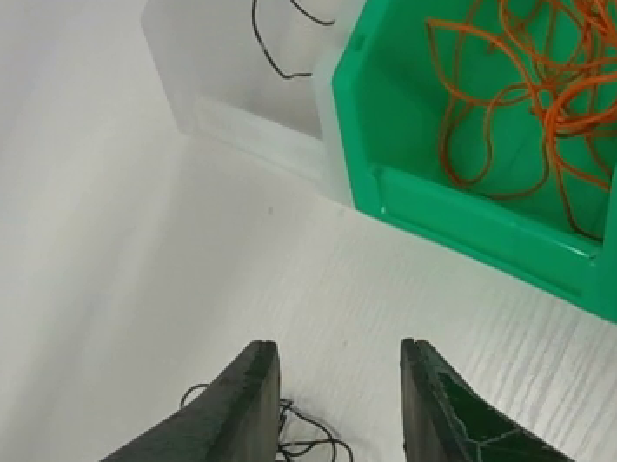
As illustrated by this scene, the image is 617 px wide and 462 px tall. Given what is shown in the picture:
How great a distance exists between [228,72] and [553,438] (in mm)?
240

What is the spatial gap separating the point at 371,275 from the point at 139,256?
0.509 ft

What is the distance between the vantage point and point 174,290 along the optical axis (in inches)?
16.32

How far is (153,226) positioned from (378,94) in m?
0.19

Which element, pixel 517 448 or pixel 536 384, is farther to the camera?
pixel 536 384

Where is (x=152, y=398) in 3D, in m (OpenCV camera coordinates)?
(-0.084, 0.091, 0.408)

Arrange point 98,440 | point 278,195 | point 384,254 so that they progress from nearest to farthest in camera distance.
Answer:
point 384,254
point 278,195
point 98,440

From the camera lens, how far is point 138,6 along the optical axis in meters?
0.49

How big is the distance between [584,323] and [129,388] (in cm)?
25.1

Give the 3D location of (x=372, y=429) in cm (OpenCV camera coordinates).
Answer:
(2.9, 8.8, 32.7)

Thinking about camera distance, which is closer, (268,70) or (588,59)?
(588,59)

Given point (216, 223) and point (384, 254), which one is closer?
point (384, 254)

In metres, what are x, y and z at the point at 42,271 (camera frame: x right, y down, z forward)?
(-0.168, 0.027, 0.485)

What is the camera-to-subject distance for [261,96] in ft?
1.34

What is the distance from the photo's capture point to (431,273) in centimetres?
32.7

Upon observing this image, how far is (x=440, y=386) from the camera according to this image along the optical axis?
4.34 inches

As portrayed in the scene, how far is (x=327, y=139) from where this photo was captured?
0.31 metres

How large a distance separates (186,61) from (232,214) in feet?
0.27

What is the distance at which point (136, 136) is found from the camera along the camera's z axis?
0.46 m

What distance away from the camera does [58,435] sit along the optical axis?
444mm

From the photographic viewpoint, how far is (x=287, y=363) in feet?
1.19

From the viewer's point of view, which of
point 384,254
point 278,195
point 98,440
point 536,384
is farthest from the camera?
point 98,440

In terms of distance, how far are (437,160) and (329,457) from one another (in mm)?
142
